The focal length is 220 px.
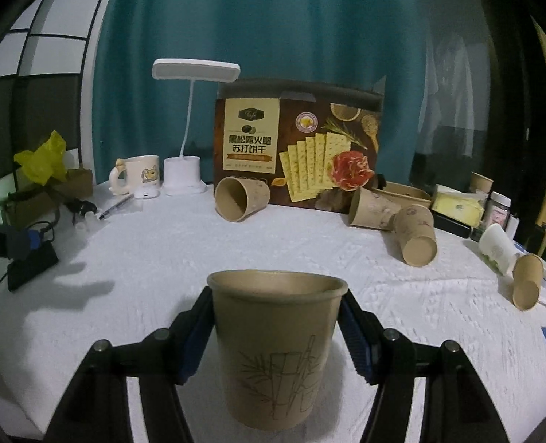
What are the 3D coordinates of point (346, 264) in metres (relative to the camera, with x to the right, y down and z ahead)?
(0.096, 0.056, 0.278)

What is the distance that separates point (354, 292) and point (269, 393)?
0.570ft

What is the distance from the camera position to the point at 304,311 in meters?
0.078

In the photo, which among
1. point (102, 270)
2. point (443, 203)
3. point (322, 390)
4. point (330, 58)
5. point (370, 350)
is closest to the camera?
point (370, 350)

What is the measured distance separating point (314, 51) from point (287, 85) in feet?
0.612

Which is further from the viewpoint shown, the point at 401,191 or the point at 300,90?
the point at 401,191

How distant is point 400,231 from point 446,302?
13.4 cm

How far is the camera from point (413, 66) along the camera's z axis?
33.9 cm

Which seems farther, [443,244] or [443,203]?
[443,203]

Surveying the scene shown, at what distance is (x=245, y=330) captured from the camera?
0.080 metres

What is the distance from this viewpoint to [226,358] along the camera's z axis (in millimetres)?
89

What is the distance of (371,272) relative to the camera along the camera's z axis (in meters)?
0.263

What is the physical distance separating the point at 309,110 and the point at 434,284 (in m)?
0.357

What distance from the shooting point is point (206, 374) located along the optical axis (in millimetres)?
131

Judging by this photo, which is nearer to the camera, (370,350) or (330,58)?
(370,350)

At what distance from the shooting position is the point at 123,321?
0.159 m

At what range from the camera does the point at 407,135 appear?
1.424ft

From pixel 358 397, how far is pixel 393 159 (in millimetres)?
514

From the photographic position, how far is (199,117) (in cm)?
52.3

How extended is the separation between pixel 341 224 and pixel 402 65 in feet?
1.322

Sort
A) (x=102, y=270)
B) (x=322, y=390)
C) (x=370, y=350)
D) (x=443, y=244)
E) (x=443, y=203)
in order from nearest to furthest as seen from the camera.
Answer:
(x=370, y=350) < (x=322, y=390) < (x=102, y=270) < (x=443, y=244) < (x=443, y=203)

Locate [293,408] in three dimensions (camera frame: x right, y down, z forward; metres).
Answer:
(0.010, 0.096, 0.085)

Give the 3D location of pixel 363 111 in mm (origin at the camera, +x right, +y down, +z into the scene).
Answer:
(169, -211, 362)
